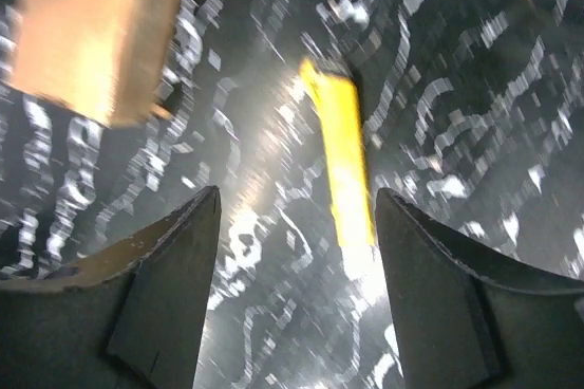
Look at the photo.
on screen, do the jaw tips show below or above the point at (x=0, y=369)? In the image, the jaw tips are above the point at (x=0, y=369).
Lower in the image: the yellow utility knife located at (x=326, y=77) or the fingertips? The fingertips are lower in the image.
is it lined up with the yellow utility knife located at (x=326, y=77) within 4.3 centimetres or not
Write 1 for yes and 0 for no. 0
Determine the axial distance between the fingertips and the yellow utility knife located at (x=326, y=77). Something like 122 millimetres.
